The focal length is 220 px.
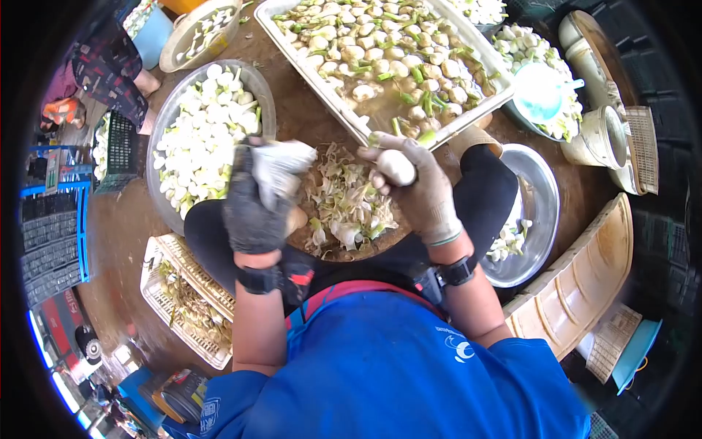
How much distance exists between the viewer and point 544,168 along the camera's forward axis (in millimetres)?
673

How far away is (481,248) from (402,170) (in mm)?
282

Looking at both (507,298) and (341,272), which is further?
(507,298)

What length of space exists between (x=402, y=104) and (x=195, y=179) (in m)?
0.744

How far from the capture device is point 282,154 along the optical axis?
20.2 cm

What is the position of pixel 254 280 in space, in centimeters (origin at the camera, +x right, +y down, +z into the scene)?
(-13.0, 6.3, 24.2)

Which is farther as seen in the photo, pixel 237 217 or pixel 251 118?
pixel 251 118

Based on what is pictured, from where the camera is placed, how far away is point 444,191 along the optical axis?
255mm

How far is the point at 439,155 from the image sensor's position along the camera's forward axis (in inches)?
32.54

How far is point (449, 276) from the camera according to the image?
0.286m

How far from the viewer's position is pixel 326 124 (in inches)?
30.82

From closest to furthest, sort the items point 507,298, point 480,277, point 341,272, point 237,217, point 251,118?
1. point 237,217
2. point 480,277
3. point 341,272
4. point 251,118
5. point 507,298

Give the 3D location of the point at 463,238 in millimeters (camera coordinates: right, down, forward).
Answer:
(132, 14, 274)

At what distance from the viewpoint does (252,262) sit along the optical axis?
241 millimetres

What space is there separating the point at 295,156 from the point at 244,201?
7.1cm

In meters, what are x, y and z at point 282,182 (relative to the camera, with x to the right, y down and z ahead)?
(-0.080, -0.045, 0.212)

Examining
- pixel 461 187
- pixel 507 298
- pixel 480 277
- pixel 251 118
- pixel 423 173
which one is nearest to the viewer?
pixel 423 173

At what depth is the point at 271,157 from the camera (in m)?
0.199

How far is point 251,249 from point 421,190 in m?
0.207

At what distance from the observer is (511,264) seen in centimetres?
89.2

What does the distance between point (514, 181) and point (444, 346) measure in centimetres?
39.0

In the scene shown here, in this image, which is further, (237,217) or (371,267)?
(371,267)

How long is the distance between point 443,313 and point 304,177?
0.703 meters
